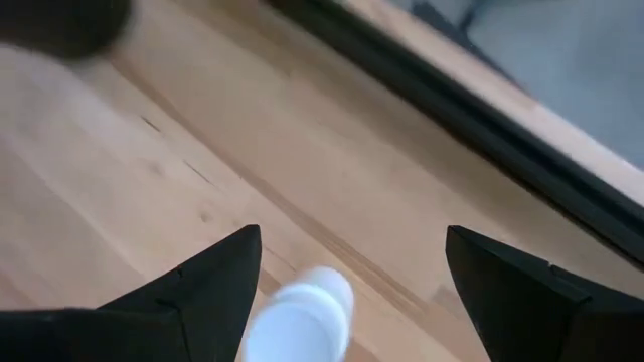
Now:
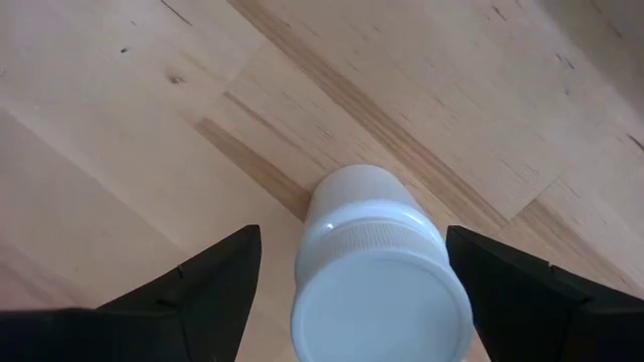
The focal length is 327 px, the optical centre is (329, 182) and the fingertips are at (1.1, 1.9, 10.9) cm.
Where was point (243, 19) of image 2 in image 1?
[244, 181]
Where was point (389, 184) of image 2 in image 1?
[328, 278]
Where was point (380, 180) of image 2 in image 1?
[323, 275]
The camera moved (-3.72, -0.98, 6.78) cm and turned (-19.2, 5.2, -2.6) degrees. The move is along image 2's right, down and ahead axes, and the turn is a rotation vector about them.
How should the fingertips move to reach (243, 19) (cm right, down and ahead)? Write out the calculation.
Match in image 1: (244, 181)
Lens distortion: small
Corrected for the turn = (244, 181) rotated by (19.2, -5.2, 2.6) degrees = (207, 60)
Parallax in y = 60 − 19 = 41 px
Pixels from centre = 60 − 182 = -122 px
Depth = (focal length × move down − pixels from centre × move ahead) ÷ parallax = (327 × (-0.98) − (-122) × 6.78) ÷ 41 = (-320.46 − (-827.16)) ÷ 41 = 506.7 ÷ 41 = 12.4 cm
Right of the camera = (x − centre x) × depth ÷ focal length = (243 − 329) × 12.4 ÷ 327 = -3.3 cm
Down from the camera = (y − centre y) × depth ÷ focal length = (19 − 182) × 12.4 ÷ 327 = -6.2 cm
From the fingertips = (right, down, depth) − fingertips = (-3.3, -6.2, 12.4) − (1.1, 1.9, 10.9) = (-4.4, -8.1, 1.5) cm
Between the fingers? no
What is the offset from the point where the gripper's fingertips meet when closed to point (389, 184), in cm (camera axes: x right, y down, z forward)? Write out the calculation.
Match in image 1: (328, 278)
Lens distortion: small
Corrected for the turn = (328, 278) rotated by (19.2, -5.2, 2.6) degrees = (297, 165)
Parallax in x = 297 − 389 = -92 px
Pixels from centre = 297 − 329 = -32 px
Depth = (focal length × move right − pixels from centre × move ahead) ÷ parallax = (327 × (-3.72) − (-32) × 6.78) ÷ (-92) = (-1216.44 − (-216.96)) ÷ (-92) = -999.48 ÷ (-92) = 10.9 cm
Right of the camera = (x − centre x) × depth ÷ focal length = (389 − 329) × 10.9 ÷ 327 = 2.0 cm
Down from the camera = (y − centre y) × depth ÷ focal length = (184 − 182) × 10.9 ÷ 327 = 0.1 cm
From the fingertips = (right, down, depth) − fingertips = (2.0, 0.1, 10.9) − (1.1, 1.9, 10.9) = (0.9, -1.8, 0.0) cm
Between the fingers? maybe
